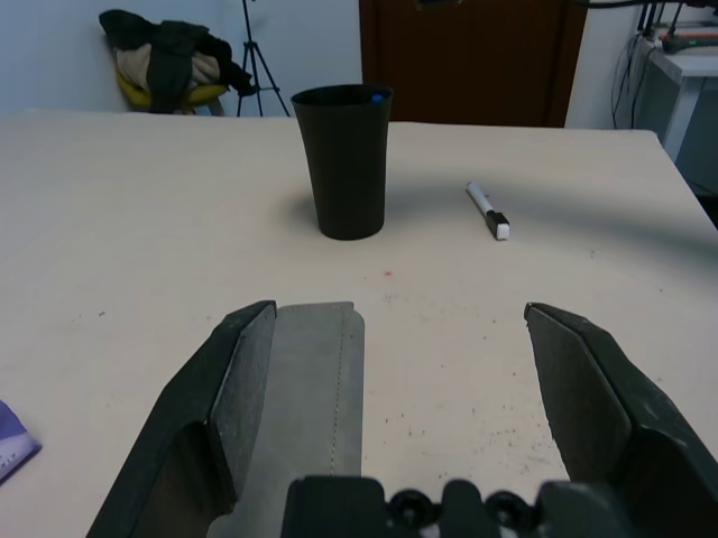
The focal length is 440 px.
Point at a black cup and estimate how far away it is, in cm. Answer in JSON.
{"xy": [342, 164], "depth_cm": 33.7}
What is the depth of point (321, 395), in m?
0.207
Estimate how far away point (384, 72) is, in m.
1.996
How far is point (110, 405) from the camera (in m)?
0.244
